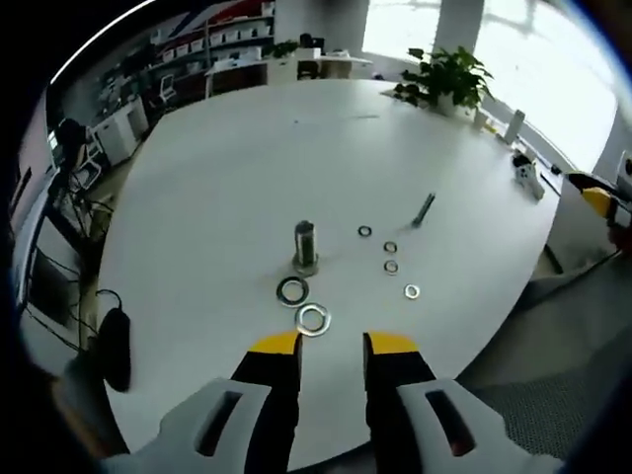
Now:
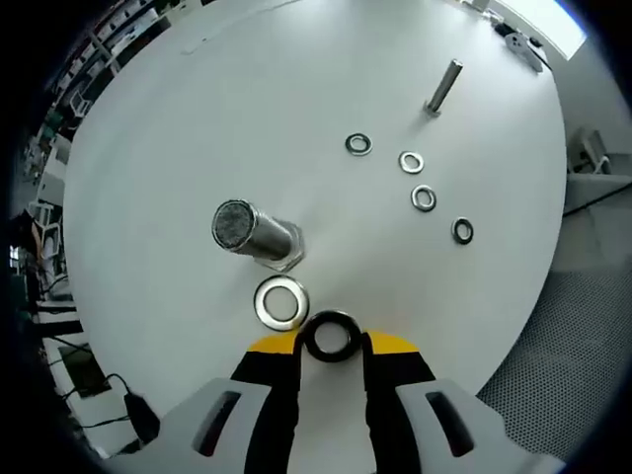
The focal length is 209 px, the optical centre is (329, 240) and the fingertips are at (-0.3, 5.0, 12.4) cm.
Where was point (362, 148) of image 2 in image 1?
[366, 234]
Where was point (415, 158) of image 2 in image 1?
[394, 246]
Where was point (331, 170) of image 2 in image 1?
[345, 239]
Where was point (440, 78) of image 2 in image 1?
[423, 203]
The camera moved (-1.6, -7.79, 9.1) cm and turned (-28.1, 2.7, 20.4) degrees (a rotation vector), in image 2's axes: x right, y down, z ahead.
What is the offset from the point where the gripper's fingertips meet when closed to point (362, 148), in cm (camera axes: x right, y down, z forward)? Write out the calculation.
Same point in image 1: (366, 234)
Lens distortion: too large to triangulate
Estimated depth ≈ 13.9 cm
Right of the camera ≈ 2.4 cm
Down from the camera ≈ -6.6 cm
Offset = (right, down, depth) − fingertips = (2.4, -6.6, 13.9) − (-0.3, 5.0, 12.4) = (2.7, -11.6, 1.5) cm
Would closing now pinch that exact spot? no
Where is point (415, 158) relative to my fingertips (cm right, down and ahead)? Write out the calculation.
Same point in image 1: (394, 246)
Lens distortion: too large to triangulate
Estimated depth ≈ 13.7 cm
Right of the camera ≈ 6.4 cm
Down from the camera ≈ -6.1 cm
Offset = (right, down, depth) − fingertips = (6.4, -6.1, 13.7) − (-0.3, 5.0, 12.4) = (6.7, -11.1, 1.3) cm
Would closing now pinch that exact spot? no
